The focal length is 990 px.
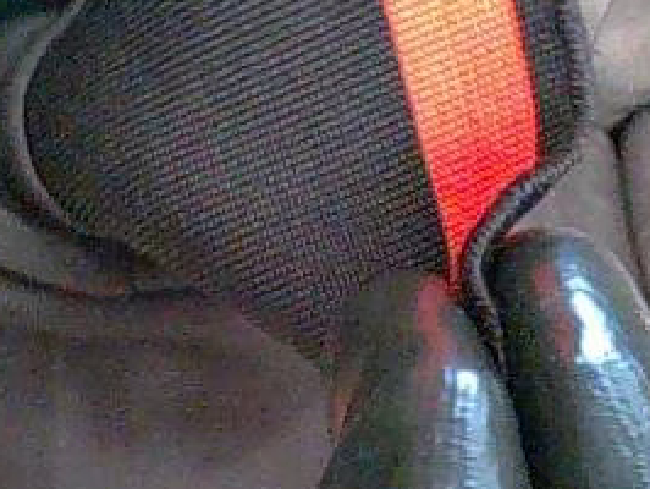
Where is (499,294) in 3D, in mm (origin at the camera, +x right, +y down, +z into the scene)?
(16, 5, 89)

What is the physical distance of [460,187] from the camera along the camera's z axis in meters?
0.10

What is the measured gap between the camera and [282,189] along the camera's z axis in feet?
0.35

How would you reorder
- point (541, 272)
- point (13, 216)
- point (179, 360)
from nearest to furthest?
1. point (541, 272)
2. point (13, 216)
3. point (179, 360)

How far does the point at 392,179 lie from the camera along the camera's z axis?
0.339 feet

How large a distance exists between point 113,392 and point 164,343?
1.5 cm

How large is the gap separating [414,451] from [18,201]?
8.7 centimetres

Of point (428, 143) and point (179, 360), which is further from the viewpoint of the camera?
point (179, 360)

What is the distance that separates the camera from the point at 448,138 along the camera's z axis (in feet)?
0.33

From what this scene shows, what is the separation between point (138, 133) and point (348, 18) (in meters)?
0.03

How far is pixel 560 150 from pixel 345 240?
24mm

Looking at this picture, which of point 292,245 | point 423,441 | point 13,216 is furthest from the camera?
point 13,216

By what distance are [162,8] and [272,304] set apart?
35 mm

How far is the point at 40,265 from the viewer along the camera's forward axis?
0.444ft

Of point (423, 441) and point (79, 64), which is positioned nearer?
point (423, 441)

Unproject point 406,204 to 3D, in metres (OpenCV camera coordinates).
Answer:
(0.008, -0.004, 0.103)

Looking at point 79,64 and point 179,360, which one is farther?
point 179,360

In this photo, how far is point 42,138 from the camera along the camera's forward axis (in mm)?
123

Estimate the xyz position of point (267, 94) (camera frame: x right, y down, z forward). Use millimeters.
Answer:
(-6, -15, 106)

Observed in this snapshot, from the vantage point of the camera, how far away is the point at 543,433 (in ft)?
0.22

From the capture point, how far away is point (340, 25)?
103mm

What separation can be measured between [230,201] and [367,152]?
0.02 m

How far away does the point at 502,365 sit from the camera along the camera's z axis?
8.0 cm
